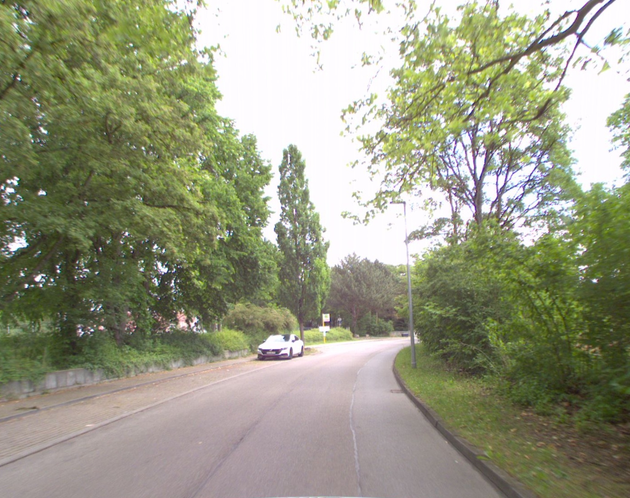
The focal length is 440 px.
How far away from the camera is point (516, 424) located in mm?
5834

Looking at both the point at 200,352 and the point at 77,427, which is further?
the point at 200,352

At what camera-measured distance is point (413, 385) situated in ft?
33.4

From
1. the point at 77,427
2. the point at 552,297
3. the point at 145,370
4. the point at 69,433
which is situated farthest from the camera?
the point at 145,370

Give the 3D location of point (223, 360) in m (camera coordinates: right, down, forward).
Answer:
(-4.87, 5.80, 22.46)

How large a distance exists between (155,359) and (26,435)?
1046 centimetres

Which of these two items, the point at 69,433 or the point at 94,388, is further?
the point at 94,388

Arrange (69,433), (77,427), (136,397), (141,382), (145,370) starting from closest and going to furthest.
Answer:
(69,433)
(77,427)
(136,397)
(141,382)
(145,370)

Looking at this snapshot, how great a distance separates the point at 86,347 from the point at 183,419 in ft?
27.6

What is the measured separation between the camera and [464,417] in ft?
21.2

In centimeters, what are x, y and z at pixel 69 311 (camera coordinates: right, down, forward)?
(-735, 182, 1278)

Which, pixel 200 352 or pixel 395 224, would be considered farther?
pixel 200 352

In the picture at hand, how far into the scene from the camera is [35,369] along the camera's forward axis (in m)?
10.4

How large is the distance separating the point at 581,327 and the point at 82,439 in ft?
26.5

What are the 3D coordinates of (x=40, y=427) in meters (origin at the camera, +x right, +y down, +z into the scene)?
(-4.52, 2.85, 6.69)

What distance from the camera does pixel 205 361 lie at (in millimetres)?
20770

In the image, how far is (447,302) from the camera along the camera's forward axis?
1477 centimetres

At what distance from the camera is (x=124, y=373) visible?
14.1 meters

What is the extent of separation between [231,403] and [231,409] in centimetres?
103

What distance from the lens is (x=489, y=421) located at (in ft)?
19.7

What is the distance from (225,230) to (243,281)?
8.73 m

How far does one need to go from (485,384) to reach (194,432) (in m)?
6.53

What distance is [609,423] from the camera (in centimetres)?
549
